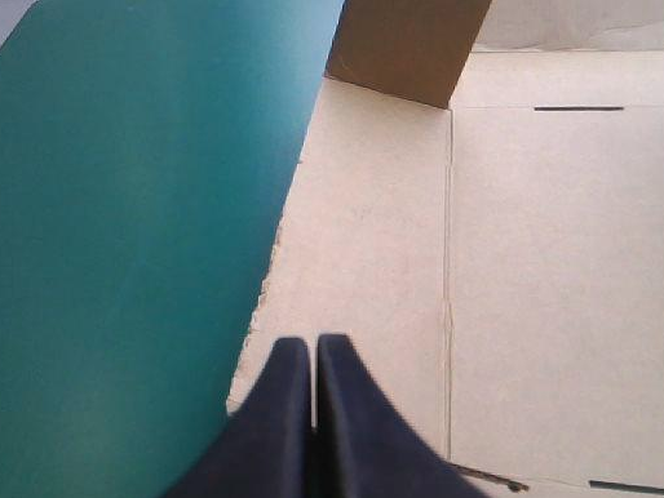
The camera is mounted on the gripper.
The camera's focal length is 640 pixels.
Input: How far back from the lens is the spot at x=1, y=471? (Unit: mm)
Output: ~285 mm.
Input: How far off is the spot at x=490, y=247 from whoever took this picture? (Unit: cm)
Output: ~37.0 cm.
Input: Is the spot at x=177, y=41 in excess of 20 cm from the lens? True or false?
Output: True.
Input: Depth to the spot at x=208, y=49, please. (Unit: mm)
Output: ~579 mm.
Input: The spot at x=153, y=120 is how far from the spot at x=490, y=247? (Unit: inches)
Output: ~11.0 in.
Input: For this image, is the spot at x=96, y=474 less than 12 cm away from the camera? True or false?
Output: False.
